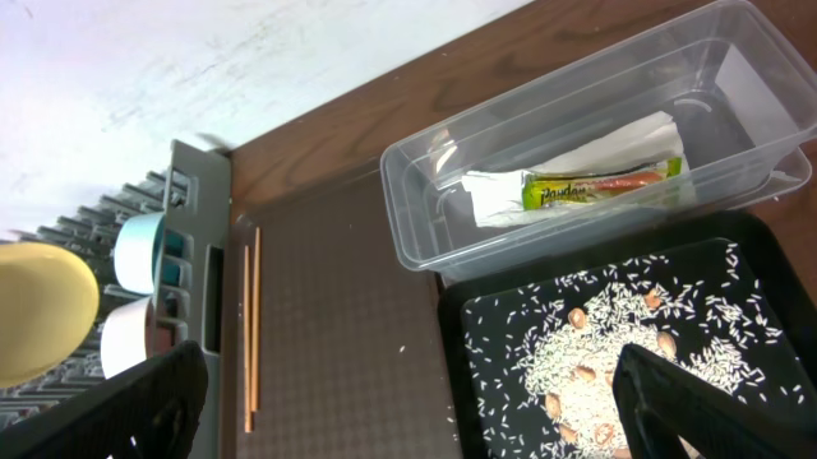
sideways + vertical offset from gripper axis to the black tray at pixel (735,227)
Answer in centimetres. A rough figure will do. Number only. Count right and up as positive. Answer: +27, -7
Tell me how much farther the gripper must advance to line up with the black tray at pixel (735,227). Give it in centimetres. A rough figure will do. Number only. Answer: 24
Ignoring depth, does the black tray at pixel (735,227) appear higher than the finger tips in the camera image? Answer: yes
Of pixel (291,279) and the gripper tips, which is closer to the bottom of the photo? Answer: the gripper tips
